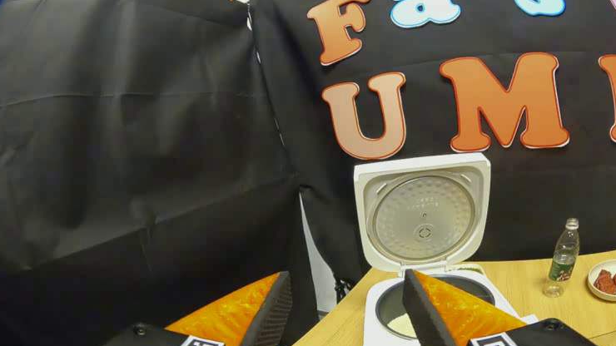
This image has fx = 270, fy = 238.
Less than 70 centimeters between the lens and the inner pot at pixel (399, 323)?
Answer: Yes.
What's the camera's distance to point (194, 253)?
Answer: 71.3 centimeters.
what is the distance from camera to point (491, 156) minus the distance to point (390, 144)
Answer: -24.9 centimeters.
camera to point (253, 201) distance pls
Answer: 97.0 centimeters.
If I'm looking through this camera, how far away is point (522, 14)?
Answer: 43.4 centimeters.
